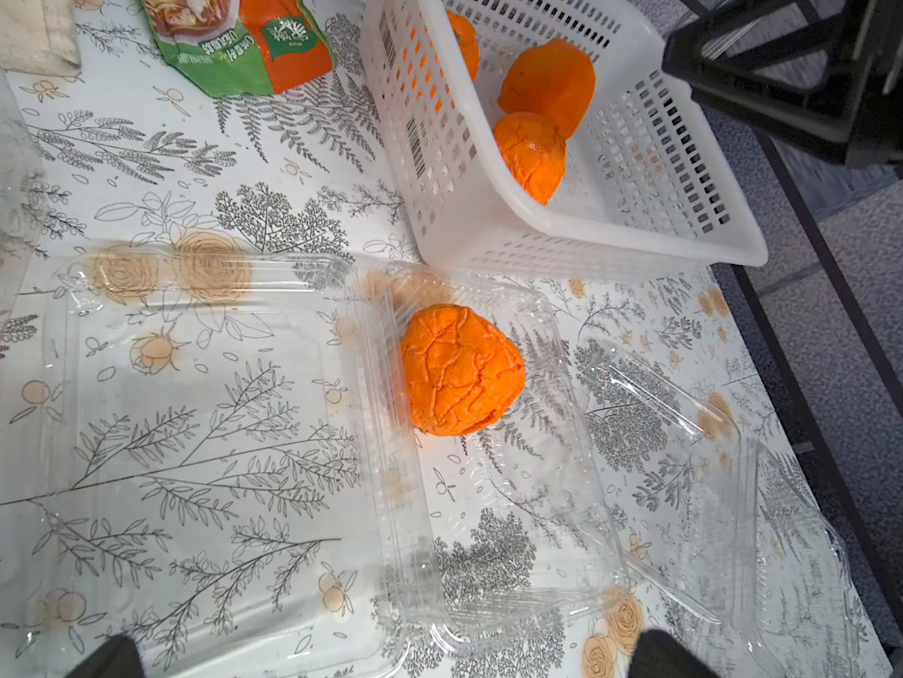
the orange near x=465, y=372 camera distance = 252 mm
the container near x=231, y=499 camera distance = 223 mm
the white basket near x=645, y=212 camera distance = 494 mm
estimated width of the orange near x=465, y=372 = 62 mm
